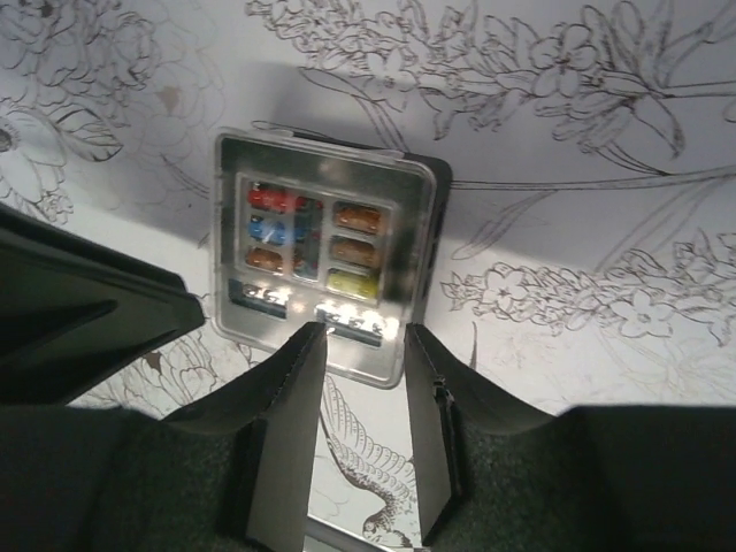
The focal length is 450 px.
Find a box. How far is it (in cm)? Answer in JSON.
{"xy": [326, 232], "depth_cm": 16.5}
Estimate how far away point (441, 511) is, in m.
0.07
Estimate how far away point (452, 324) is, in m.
0.20
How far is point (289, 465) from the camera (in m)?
0.08
